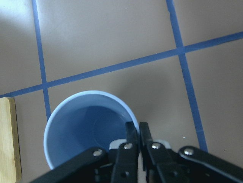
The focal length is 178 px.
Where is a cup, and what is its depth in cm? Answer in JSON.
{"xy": [81, 125], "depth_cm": 21.6}
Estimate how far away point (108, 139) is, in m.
0.244
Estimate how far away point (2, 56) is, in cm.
34.5
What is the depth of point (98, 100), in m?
0.194
